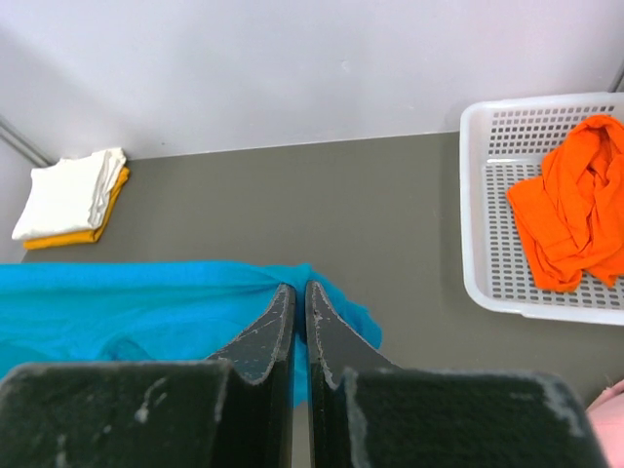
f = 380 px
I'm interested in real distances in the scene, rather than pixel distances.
Query: Point 608,253 and point 210,314: distance? Roughly is fine. Tell me briefly.
Result: Roughly 53 cm.
Query: Ranking point 39,209 and point 210,314 by distance from the camera, which comes out farther? Tell me briefly.
Result: Point 39,209 is farther.
Query: Between point 253,58 and point 608,253, which is further from where the shot was taken? Tell me briefly.
Result: Point 253,58 is further away.
Query: What is the Euclidean distance between point 377,299 and point 522,185? Roughly is fine. Tell me briefly.
Result: It's about 29 cm.
Query: So how far away from us is point 377,299 in this picture? Roughly is fine. Tell me briefly.
Result: Approximately 59 cm.
Query: Point 522,185: less than 50 cm from camera? (Y/N)
Result: N
Query: Guess how far point 486,17 is from the lens. Roughly is fine. Tell me briefly.
Result: 54 cm or so.
Query: Can you measure point 253,58 to point 39,209? Roughly is fine. Tell me briefly.
Result: approx 56 cm
